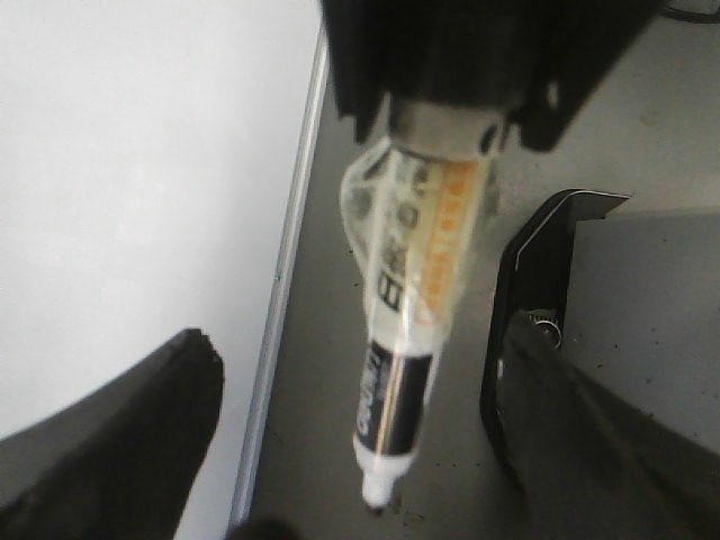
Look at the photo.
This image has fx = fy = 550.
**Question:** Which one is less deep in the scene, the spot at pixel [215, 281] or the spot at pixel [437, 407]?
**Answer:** The spot at pixel [215, 281]

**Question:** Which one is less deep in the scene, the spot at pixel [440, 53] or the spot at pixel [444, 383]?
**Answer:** The spot at pixel [440, 53]

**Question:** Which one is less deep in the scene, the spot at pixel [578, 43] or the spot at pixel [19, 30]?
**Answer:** The spot at pixel [578, 43]

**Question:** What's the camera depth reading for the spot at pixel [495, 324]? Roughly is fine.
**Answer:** 1040 mm

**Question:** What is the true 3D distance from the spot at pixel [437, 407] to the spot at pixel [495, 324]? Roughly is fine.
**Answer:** 194 mm

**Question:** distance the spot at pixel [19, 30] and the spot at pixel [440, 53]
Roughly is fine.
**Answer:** 292 mm

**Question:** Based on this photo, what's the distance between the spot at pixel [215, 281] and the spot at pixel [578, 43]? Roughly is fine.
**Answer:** 348 mm

